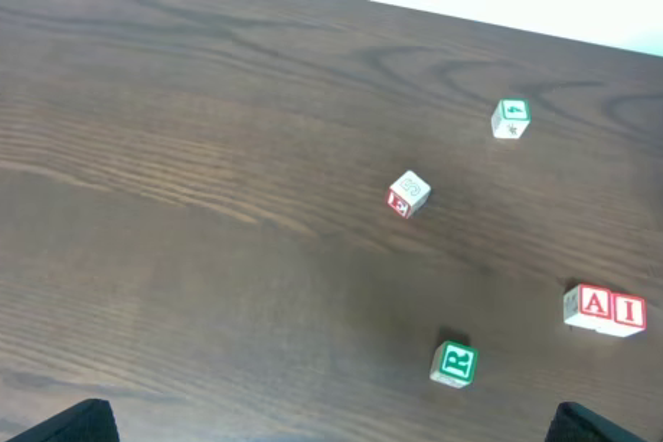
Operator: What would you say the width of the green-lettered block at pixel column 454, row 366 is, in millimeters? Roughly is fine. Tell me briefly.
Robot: 34 mm or so.
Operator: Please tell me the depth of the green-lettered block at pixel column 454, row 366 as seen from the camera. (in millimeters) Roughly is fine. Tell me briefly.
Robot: Depth: 395 mm.
